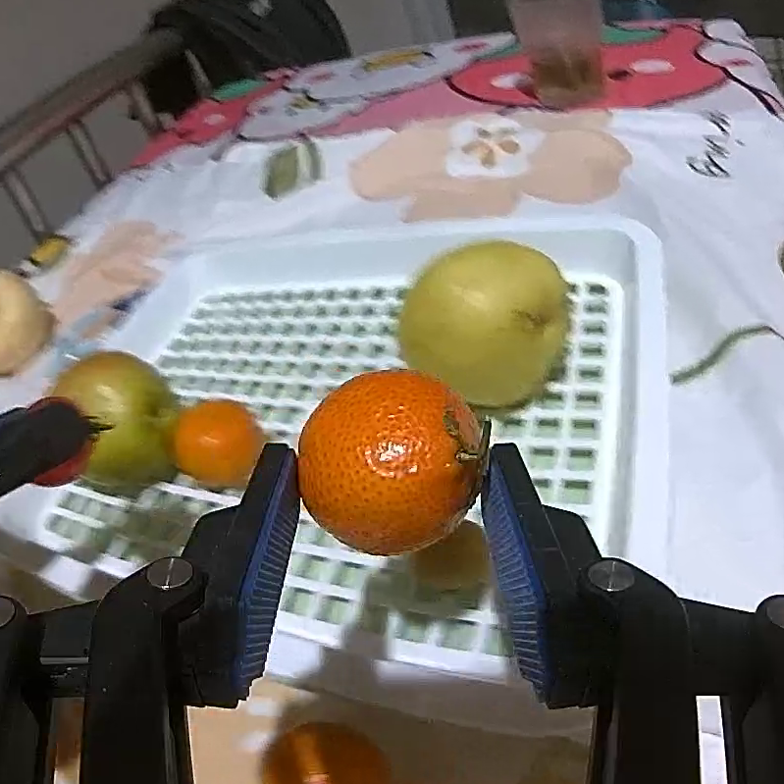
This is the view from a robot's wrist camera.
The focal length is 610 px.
**After exchanging the positions of the large green fruit at <483, 320> and the orange at <390, 448>, would the camera see the orange at <390, 448> as the nearer of the two?**
no

**Were the two exactly the same model, which would appear bigger in this gripper's view, the orange at <390, 448> or the large green fruit at <483, 320>?**
the orange

**Once the picture is rotated 180 degrees, which would have the larger top-origin y pixel value, the orange at <390, 448> or the large green fruit at <483, 320>?**
the large green fruit

**If the white slotted tray at <265, 325> were pushed sideways toward the image's middle, would it go left or right?**
right

